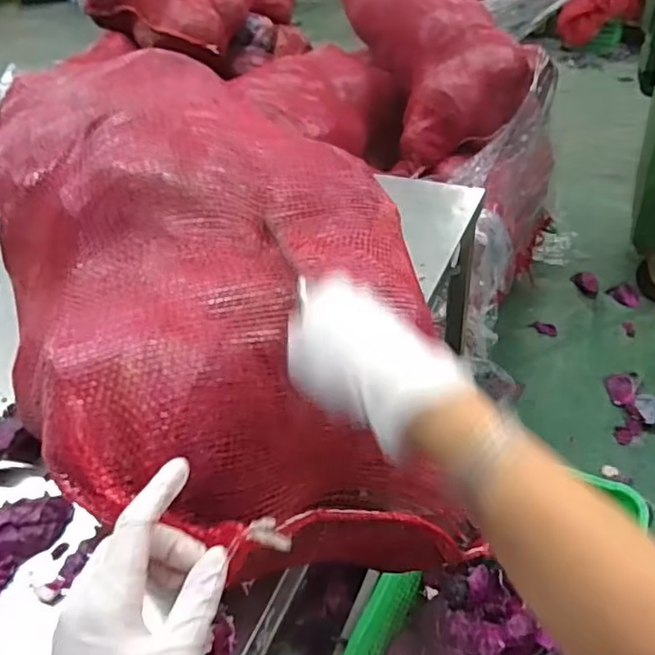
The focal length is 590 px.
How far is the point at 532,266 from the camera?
2.09 metres

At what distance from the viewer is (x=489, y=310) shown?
4.536 ft

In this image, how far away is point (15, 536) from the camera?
0.58m

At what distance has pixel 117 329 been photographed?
1.263 ft

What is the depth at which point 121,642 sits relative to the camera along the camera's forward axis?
0.27 metres

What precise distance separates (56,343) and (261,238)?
0.17 m

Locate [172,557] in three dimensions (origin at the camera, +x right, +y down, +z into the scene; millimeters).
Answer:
(-84, 125, 320)

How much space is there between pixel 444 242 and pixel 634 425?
1.01 metres

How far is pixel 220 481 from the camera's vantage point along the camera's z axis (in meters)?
0.37

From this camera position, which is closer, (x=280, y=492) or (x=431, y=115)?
(x=280, y=492)

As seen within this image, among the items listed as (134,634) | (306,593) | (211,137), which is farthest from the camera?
(306,593)

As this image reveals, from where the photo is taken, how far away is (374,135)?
66.62 inches

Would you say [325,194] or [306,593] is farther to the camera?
[306,593]

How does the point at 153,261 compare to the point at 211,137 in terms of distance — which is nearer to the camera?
the point at 153,261

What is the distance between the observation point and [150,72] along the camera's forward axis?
2.359 ft

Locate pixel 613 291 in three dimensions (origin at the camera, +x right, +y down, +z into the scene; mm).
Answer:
(1011, -126, 2033)

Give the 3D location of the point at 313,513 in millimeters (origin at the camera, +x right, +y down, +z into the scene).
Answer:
(-11, 146, 454)

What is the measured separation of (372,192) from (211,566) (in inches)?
15.12

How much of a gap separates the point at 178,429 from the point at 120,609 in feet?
0.34

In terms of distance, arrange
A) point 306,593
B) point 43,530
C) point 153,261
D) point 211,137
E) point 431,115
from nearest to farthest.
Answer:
point 153,261
point 211,137
point 43,530
point 306,593
point 431,115

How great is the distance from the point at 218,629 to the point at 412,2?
67.74 inches

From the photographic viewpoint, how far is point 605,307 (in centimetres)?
194.8

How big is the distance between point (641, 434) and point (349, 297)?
1.50 metres
